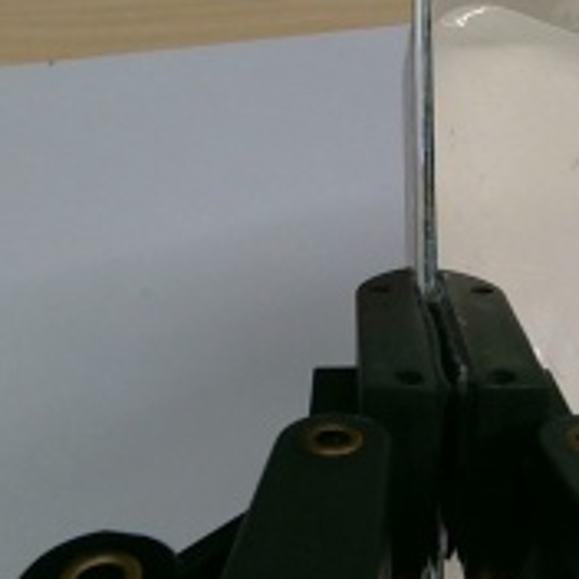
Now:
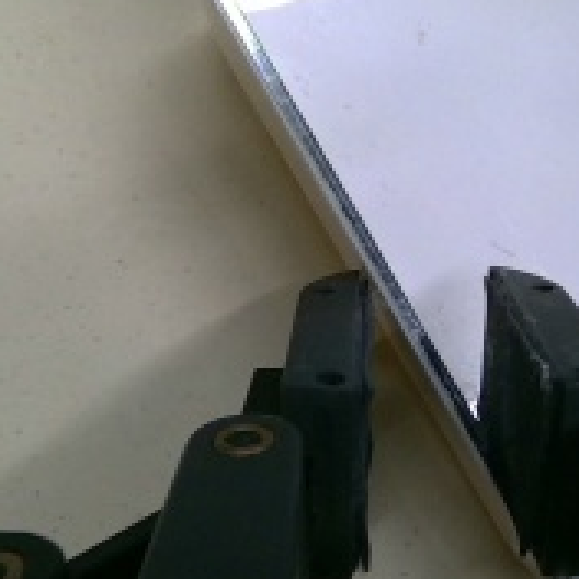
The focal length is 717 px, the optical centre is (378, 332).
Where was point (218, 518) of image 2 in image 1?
on the gripper
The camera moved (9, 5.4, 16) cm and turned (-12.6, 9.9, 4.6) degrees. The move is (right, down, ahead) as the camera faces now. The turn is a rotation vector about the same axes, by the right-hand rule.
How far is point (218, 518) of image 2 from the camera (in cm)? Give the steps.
Same point in image 1: it moves with the camera, so can't triangulate
Depth by eye ≈ 5.8 cm
